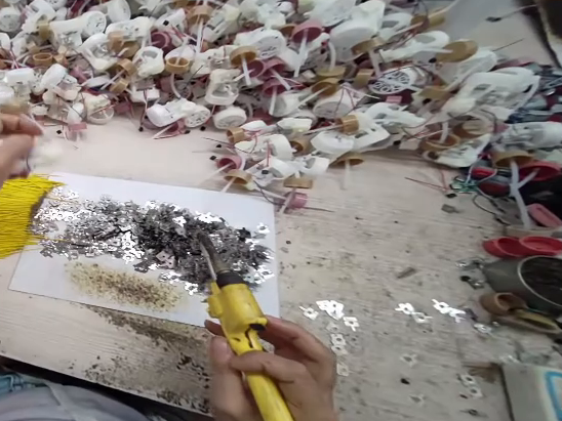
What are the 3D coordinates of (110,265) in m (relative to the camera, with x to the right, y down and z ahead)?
(-0.156, 0.086, 0.342)

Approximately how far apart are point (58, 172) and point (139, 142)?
12.8 centimetres

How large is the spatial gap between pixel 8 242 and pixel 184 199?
9.06 inches

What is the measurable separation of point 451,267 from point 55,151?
0.469 meters

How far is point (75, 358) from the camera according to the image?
0.284m

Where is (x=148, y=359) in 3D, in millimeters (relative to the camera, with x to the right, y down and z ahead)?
(-105, 198, 322)

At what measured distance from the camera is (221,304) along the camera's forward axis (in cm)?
27.3

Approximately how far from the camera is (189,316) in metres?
0.359

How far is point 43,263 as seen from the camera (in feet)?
1.003

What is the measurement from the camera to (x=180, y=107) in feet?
1.425

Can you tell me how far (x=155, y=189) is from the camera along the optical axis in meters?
0.414

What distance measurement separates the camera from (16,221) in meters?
0.300

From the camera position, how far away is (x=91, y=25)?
373 millimetres

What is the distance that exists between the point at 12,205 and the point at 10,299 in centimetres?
14.7

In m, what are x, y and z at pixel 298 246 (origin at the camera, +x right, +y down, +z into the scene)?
(0.019, 0.054, 0.459)

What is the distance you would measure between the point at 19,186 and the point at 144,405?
0.361 m

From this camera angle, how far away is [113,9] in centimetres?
39.0
